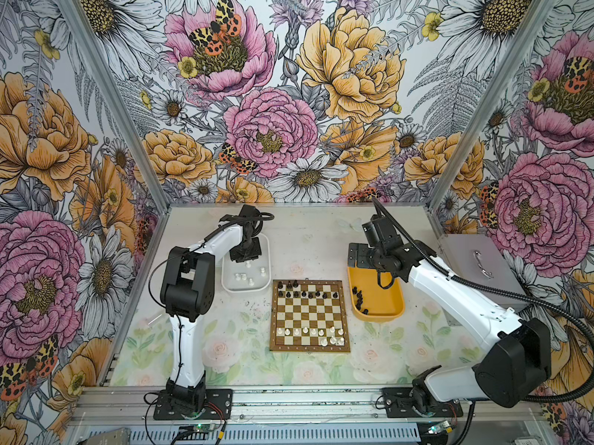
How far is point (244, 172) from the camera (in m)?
1.16
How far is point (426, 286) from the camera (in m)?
0.54
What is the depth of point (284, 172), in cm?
115.8
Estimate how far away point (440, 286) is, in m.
0.51
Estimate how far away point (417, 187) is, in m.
1.23
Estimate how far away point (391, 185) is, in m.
1.22
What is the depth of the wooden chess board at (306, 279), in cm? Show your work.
Edge pixels: (273, 279), (340, 279)
Physical span ≈ 23.2 cm
Apparent span = 340 − 273 = 67 px
Focal length ≈ 280 px
Depth = focal length × physical span ÷ apparent span = 280 × 23.2 ÷ 67 = 97.0 cm
